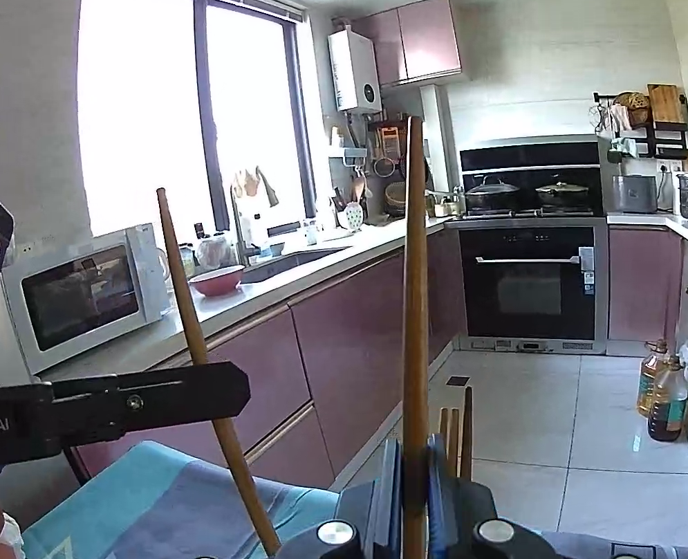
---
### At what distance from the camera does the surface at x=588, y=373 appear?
around 1.93 m

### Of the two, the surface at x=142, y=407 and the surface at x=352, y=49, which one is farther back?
the surface at x=352, y=49

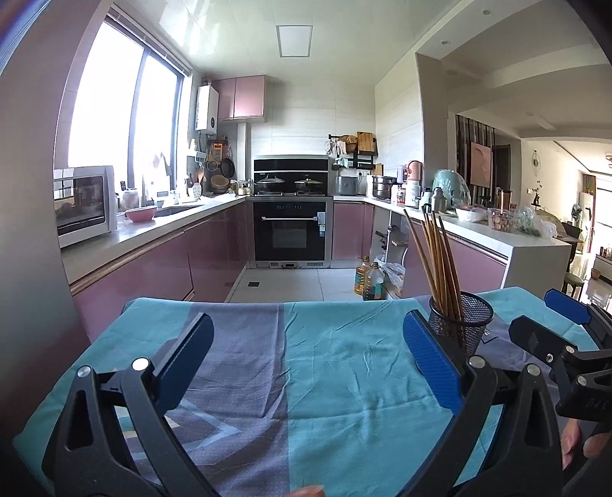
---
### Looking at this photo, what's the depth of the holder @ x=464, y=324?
around 0.21 m

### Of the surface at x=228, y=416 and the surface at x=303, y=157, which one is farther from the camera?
the surface at x=303, y=157

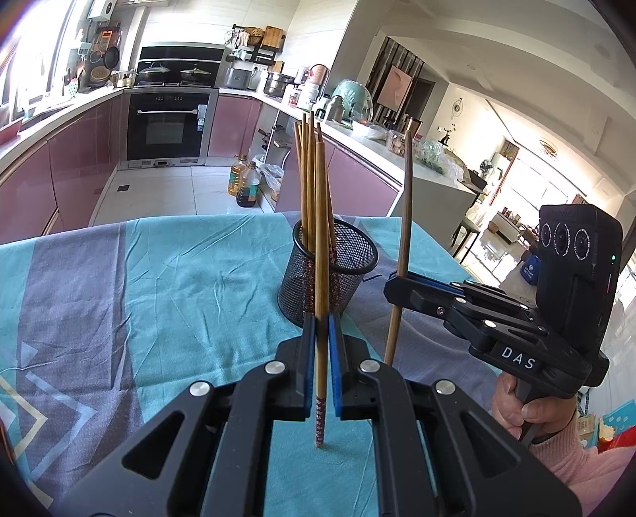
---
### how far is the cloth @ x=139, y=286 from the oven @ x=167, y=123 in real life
around 2.21 m

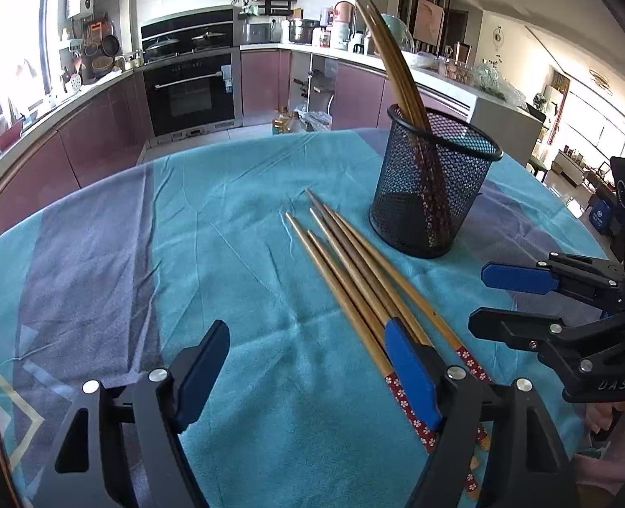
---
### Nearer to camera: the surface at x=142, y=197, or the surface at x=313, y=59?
the surface at x=142, y=197

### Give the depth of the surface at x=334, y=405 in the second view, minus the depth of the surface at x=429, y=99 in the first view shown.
-2.52 m

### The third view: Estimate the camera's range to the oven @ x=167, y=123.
around 1.64 m

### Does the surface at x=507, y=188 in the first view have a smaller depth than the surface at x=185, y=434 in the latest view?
no

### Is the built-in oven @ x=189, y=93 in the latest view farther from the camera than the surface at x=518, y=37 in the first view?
no

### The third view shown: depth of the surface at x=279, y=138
around 1.62 m

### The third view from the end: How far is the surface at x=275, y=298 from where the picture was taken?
around 1.99 m

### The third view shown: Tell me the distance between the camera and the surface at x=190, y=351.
around 0.20 m

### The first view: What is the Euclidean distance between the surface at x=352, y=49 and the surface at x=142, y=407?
around 2.74 m

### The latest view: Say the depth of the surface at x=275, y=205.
around 0.22 m

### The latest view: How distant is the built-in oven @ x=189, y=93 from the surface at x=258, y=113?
around 0.69 m

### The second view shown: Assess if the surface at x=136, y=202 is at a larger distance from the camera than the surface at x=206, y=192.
no

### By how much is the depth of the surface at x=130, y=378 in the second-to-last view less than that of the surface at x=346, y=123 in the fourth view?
1.08 m

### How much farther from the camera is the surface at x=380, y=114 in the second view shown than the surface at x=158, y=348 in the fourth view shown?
2.40 m

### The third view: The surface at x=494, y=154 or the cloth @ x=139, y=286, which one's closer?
the cloth @ x=139, y=286

